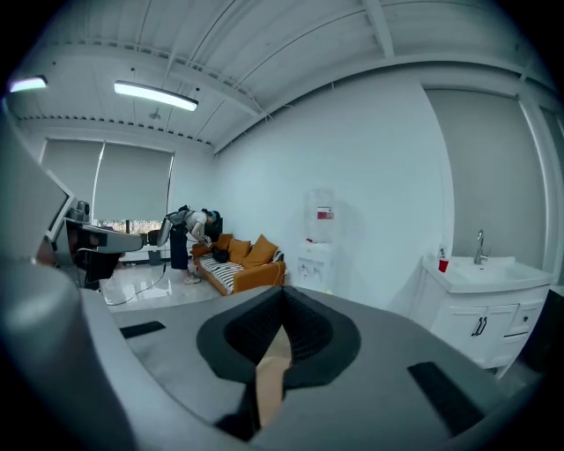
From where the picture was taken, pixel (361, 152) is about 40.9 in away.
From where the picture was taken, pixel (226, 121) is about 81.5 in away.
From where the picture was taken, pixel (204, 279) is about 74.8 in away.
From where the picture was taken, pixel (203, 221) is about 64.1 in away.
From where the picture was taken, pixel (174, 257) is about 61.4 in away.
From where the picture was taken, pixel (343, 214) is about 45.9 in away.
